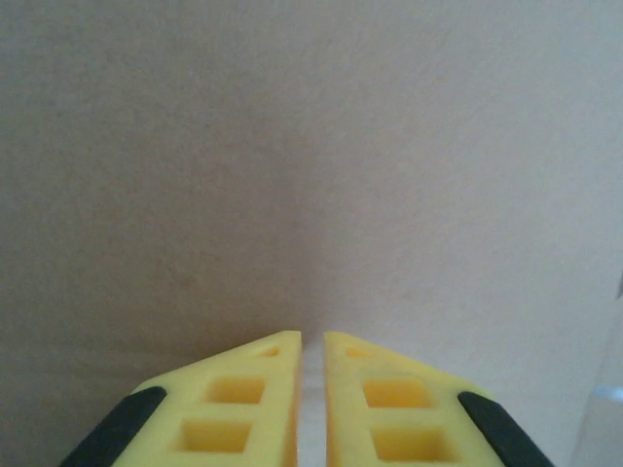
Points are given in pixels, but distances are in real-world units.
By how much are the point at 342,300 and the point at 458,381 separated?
42mm

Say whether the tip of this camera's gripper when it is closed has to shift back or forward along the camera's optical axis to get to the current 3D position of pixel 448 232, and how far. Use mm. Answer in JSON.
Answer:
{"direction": "forward", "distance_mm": 25}

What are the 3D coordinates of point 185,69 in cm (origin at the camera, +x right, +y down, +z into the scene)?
(-2.5, -3.2, 7.6)

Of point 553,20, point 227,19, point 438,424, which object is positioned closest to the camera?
point 438,424

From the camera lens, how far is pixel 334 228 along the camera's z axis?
0.328 feet

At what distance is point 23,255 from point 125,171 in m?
0.02

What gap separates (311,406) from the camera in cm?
10.3

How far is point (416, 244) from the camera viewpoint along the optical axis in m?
0.12

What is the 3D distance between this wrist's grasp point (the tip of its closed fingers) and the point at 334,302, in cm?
1.4

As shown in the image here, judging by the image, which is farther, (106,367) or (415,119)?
(415,119)

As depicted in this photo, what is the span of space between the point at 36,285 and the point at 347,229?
69mm

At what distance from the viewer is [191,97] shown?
0.252 ft

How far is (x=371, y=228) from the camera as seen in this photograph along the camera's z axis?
107mm

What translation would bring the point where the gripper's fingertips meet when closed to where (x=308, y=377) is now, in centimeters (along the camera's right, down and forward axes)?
(-0.1, 0.8, 0.2)

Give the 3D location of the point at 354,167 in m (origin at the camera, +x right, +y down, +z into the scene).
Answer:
(0.012, -0.017, 0.101)

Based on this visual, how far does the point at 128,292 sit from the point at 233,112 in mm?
43

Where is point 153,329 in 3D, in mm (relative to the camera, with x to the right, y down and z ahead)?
(-33, 20, 79)

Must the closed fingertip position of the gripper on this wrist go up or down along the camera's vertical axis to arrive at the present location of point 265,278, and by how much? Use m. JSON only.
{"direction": "up", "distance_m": 0.018}

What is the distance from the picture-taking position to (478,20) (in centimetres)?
11.7

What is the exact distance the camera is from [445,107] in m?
0.11

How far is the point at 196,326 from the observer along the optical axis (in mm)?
84

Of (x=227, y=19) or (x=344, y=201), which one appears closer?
(x=227, y=19)

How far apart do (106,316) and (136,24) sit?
5.6cm

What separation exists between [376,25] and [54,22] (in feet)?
0.23

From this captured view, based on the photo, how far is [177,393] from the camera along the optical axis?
0.207 ft

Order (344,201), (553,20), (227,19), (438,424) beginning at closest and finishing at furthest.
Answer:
(438,424) < (227,19) < (344,201) < (553,20)

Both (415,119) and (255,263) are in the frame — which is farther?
(415,119)
